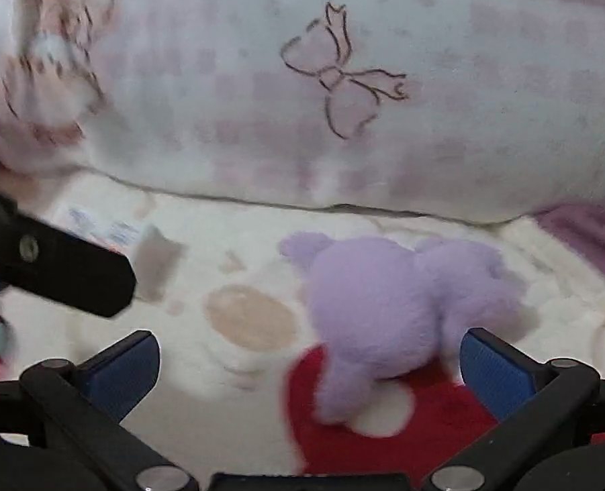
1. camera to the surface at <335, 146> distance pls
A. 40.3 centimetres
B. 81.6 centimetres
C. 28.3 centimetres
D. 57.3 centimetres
C
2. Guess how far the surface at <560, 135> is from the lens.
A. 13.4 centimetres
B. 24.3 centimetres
B
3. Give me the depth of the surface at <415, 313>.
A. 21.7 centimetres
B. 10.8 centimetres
A
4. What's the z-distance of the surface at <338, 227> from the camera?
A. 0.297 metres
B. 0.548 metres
A
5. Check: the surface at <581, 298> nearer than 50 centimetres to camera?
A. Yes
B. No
A
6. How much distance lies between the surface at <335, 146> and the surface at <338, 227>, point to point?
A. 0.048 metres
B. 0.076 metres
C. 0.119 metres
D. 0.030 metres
A
